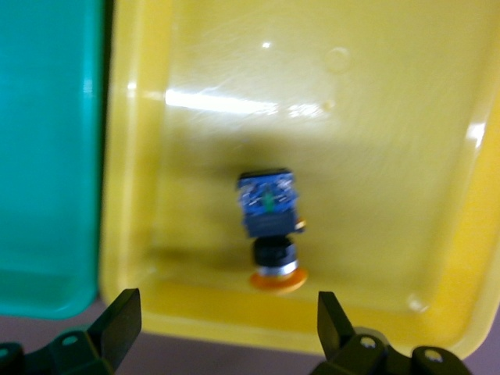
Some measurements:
> Panning which way, left or right, would be sensible if you want the yellow tray at <366, 155> centred in the shot?
Right
> Relative to the yellow tray at <366, 155>, is steering to the left a move away from or toward it?
Away from
